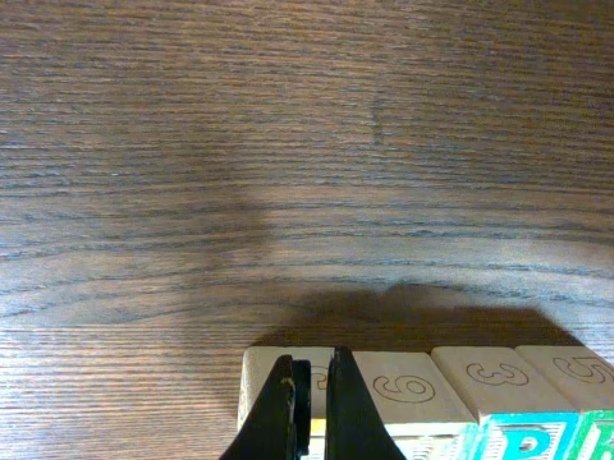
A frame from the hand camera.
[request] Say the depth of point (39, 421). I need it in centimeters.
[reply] Roughly 12.1 cm.
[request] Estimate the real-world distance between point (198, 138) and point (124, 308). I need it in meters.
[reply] Estimated: 0.052 m.
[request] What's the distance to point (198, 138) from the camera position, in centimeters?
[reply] Its depth is about 10.4 cm.
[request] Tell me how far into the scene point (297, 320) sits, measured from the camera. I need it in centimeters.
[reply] 12.4 cm.
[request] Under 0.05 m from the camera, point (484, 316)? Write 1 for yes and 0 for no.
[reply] 0
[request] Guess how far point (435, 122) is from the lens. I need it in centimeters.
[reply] Point (435, 122) sits about 11.2 cm away.
